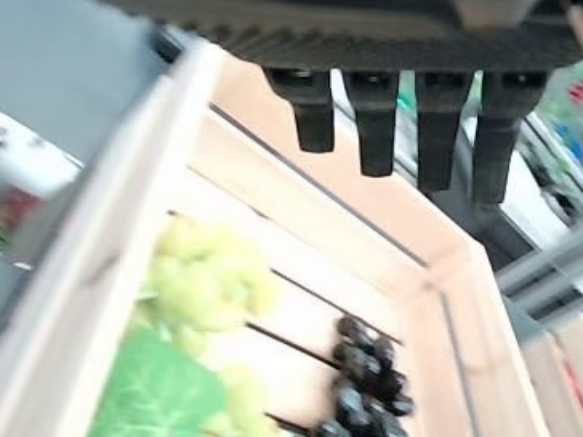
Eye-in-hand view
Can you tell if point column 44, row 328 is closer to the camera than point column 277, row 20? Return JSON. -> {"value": false}
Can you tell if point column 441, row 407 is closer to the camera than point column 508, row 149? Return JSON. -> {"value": false}
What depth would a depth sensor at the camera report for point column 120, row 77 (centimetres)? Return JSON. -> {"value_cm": 46.6}
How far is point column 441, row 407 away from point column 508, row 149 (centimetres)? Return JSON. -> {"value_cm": 36.1}
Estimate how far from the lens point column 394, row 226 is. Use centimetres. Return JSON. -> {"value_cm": 46.5}
